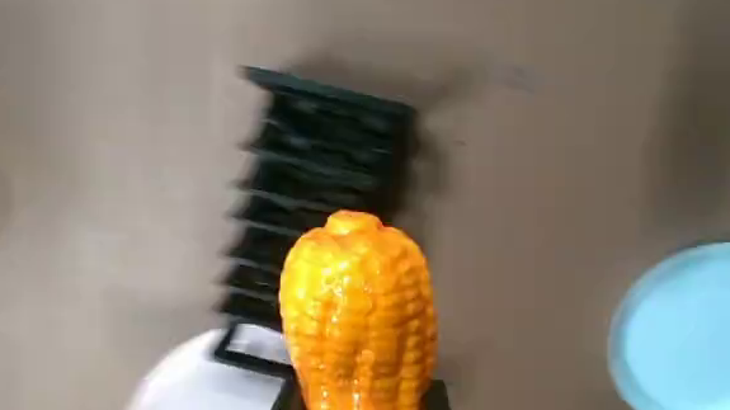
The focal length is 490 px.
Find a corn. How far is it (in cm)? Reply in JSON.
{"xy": [357, 310], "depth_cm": 12.4}
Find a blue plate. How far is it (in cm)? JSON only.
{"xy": [703, 335], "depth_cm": 44.2}
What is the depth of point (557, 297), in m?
0.442
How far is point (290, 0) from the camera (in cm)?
38.9
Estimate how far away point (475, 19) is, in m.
0.388
